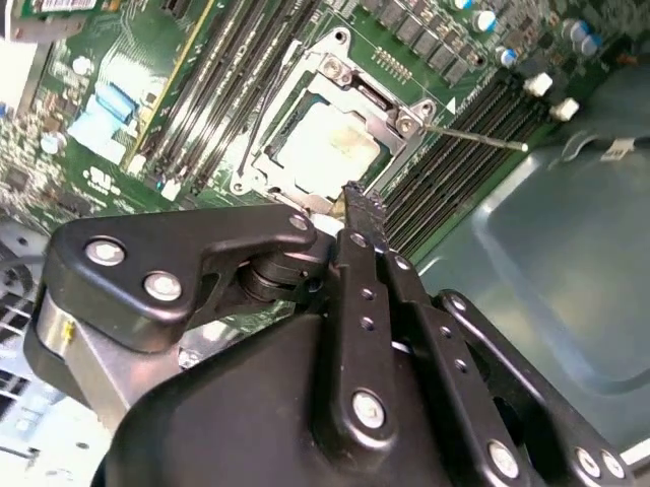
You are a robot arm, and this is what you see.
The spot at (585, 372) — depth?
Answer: Roughly 5 in.
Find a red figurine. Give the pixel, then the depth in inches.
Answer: Not in view.
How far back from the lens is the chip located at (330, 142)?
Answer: Roughly 8 in.
